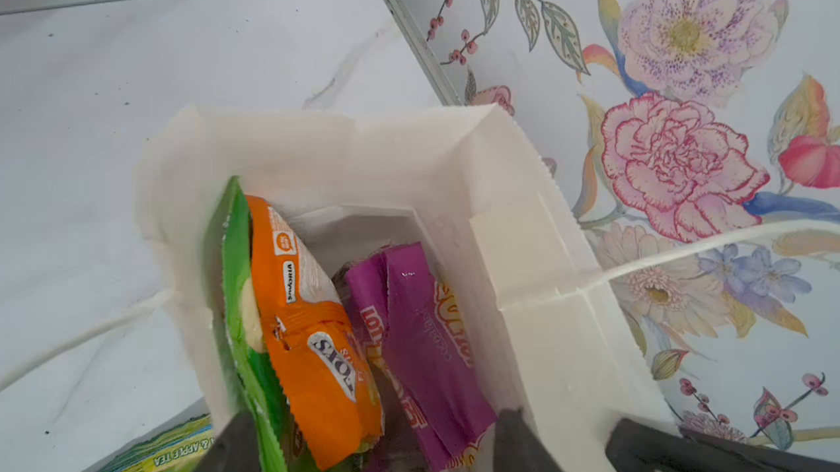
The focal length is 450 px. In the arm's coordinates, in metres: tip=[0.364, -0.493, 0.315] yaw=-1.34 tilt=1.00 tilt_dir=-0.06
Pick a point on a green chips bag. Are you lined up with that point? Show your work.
Green chips bag: at (246, 349)
Where the gripper would land if lowered straight down: (222, 433)
Gap right in the image ≈ -0.015 m, ignoring height (the point only appears right of the landing spot because of the viewpoint)
Gap up in the image ≈ 0.031 m
Image right, in the arm's axes = (cos(yaw), sin(yaw)) = (cos(-1.34), sin(-1.34)) = (0.229, -0.973)
Image up, in the arm's axes = (-sin(yaw), cos(yaw)) = (0.973, 0.229)
Move = gap right · image right + gap up · image up = -0.015 · (0.229, -0.973) + 0.031 · (0.973, 0.229) = (0.027, 0.022) m
Goal = tip + move = (0.364, -0.493) + (0.027, 0.022) = (0.391, -0.471) m
Distance to move = √(0.027² + 0.022²) = 0.035 m
Lined up (within 0.02 m)? 0.035 ≥ 0.02, so no
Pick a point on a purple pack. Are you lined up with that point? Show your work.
Purple pack: at (423, 349)
Where the gripper would land if lowered straight down: (222, 433)
Gap right in the image ≈ 0.104 m
Gap up in the image ≈ 0.044 m
Image right, in the arm's axes = (cos(yaw), sin(yaw)) = (cos(-1.34), sin(-1.34)) = (0.229, -0.973)
Image up, in the arm's axes = (-sin(yaw), cos(yaw)) = (0.973, 0.229)
Move = gap right · image right + gap up · image up = 0.104 · (0.229, -0.973) + 0.044 · (0.973, 0.229) = (0.067, -0.091) m
Goal = tip + move = (0.364, -0.493) + (0.067, -0.091) = (0.431, -0.584) m
Distance to move = √(0.067² + (-0.091)²) = 0.113 m
Lined up (within 0.02 m)? 0.113 ≥ 0.02, so no
